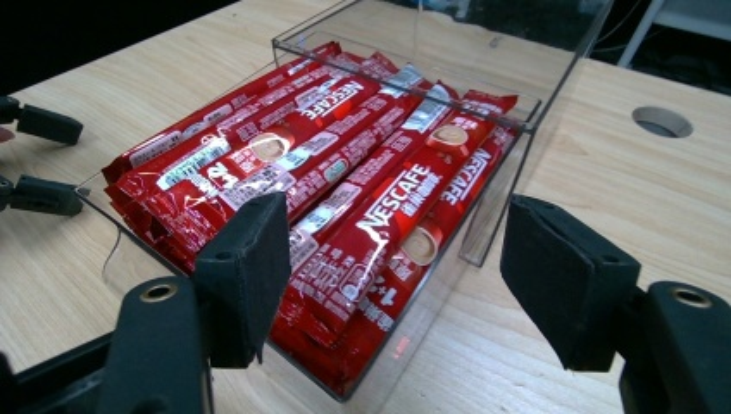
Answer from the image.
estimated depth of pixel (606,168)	12.0 inches
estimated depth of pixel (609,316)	2.8 inches
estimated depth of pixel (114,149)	13.2 inches
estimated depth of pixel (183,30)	19.1 inches
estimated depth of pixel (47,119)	12.2 inches
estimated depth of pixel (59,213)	10.4 inches
